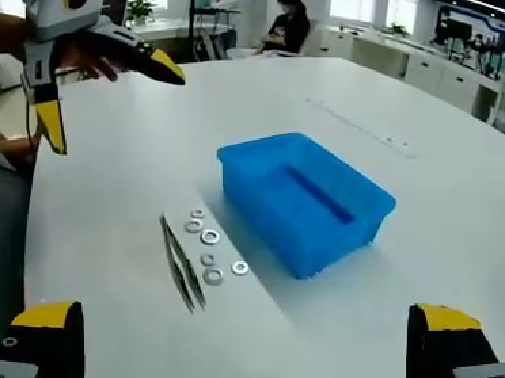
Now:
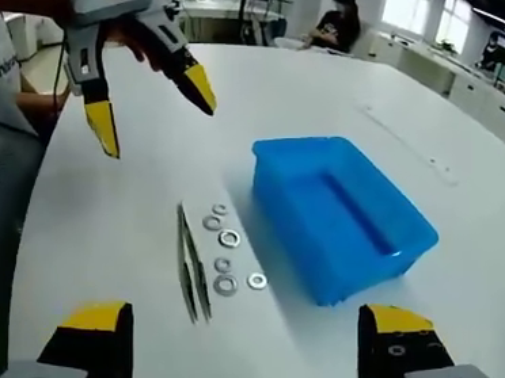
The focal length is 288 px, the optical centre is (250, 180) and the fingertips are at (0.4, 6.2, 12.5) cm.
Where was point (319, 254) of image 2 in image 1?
[291, 236]
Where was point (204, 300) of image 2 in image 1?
[197, 291]
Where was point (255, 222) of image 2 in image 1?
[230, 219]
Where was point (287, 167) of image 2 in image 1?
[249, 166]
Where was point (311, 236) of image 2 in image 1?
[279, 219]
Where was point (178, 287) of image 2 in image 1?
[173, 284]
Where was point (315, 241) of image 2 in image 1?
[283, 223]
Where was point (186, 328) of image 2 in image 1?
[185, 317]
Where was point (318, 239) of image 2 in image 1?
[285, 220]
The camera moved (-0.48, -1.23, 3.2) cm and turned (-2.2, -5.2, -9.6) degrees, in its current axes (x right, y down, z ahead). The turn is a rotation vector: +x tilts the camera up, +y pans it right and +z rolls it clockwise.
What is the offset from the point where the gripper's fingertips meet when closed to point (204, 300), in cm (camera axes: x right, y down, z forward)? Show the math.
In image 1: (197, 291)
Lens distortion: small
Corrected for the turn = (197, 291) rotated by (2.2, 5.2, 9.6) degrees = (208, 269)
Shift in y = 269 - 300 = -31 px
Pixels from centre = 269 - 180 = 89 px
Depth = (focal length * move down - pixels from centre * move ahead) / shift = (288 * (-1.23) - 89 * 3.2) / (-31) = (-354.24 - 284.8) / (-31) = -639.04 / (-31) = 20.6 cm
Right of the camera ~ -3.5 cm
Down from the camera ~ 9.3 cm
Offset = (right, down, depth) - fingertips = (-3.5, 9.3, 20.6) - (0.4, 6.2, 12.5) = (-3.9, 3.1, 8.1) cm
Between the fingers? no
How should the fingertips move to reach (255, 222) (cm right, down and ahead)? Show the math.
In image 1: (230, 219)
Lens distortion: small
Corrected for the turn = (230, 219) rotated by (2.2, 5.2, 9.6) degrees = (251, 206)
Shift in y = 206 - 222 = -16 px
Pixels from centre = 206 - 180 = 26 px
Depth = (focal length * move down - pixels from centre * move ahead) / shift = (288 * (-1.23) - 26 * 3.2) / (-16) = (-354.24 - 83.2) / (-16) = -437.44 / (-16) = 27.3 cm
Right of the camera = (x - centre x) * depth / focal length = (255 - 250) * 27.3 / 288 = 0.5 cm
Down from the camera = (y - centre y) * depth / focal length = (222 - 180) * 27.3 / 288 = 4.0 cm
Offset = (right, down, depth) - fingertips = (0.5, 4.0, 27.3) - (0.4, 6.2, 12.5) = (0.1, -2.2, 14.8) cm
Between the fingers? no
